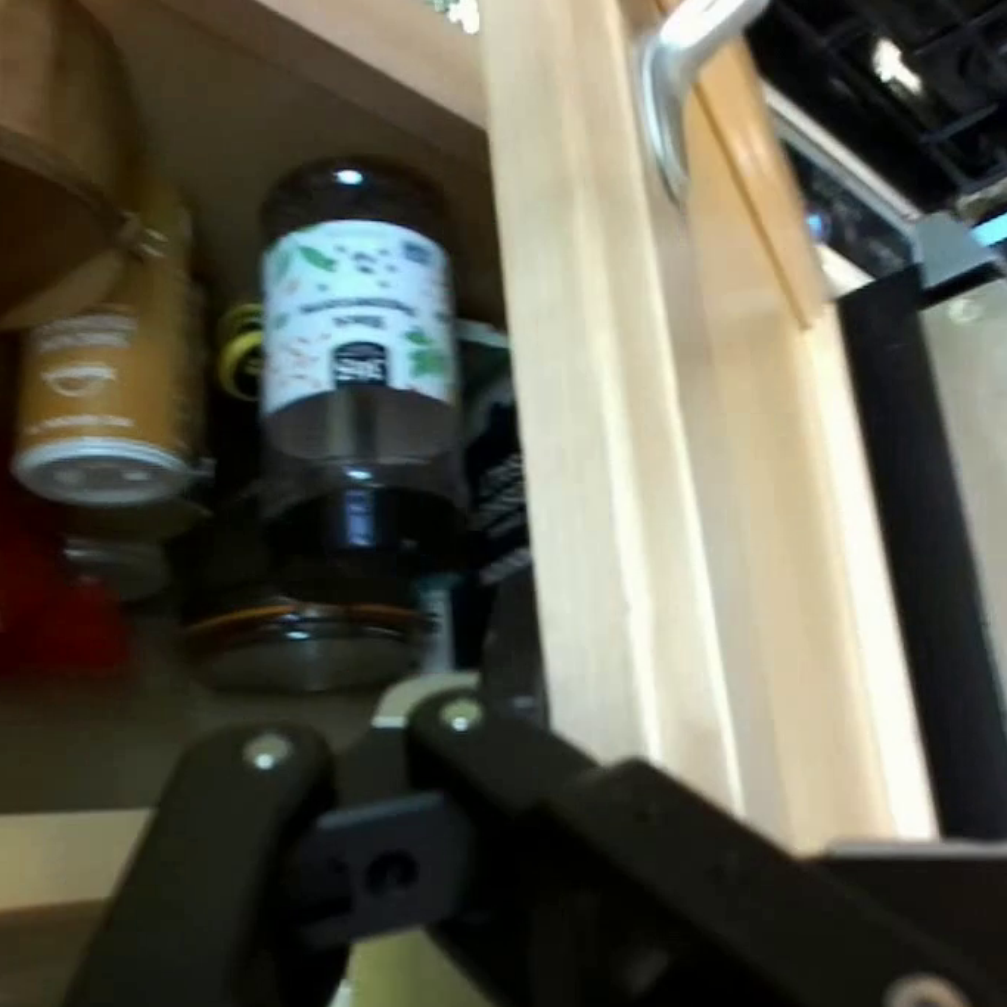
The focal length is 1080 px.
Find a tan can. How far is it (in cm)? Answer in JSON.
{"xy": [115, 359], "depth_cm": 34.2}
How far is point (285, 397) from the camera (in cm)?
35.0
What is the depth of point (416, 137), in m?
0.368
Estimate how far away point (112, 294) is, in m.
0.346
